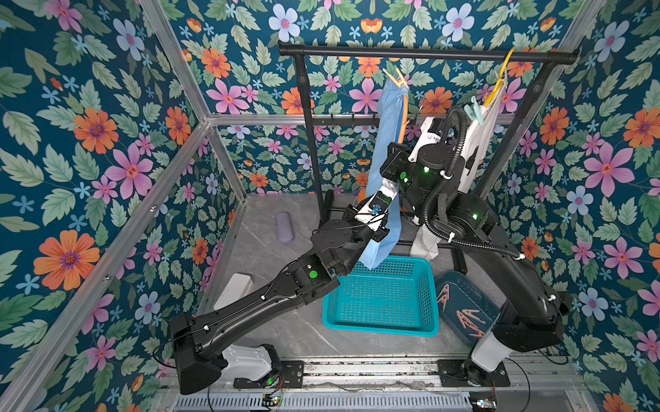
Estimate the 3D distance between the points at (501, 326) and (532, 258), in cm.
62.5
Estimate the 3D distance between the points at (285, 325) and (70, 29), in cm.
89.2
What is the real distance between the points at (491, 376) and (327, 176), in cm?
92.8
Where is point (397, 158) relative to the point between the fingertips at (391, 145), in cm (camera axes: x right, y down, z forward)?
-0.5, 5.1, -9.4
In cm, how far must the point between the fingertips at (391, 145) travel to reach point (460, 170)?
23.5
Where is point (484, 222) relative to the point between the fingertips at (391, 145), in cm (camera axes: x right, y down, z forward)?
12.1, 17.2, -16.7
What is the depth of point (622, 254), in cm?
63.7
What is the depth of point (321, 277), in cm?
46.7
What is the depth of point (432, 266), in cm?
98.6
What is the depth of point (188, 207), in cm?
88.3
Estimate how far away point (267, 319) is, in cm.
44.2
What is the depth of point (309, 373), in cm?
76.2
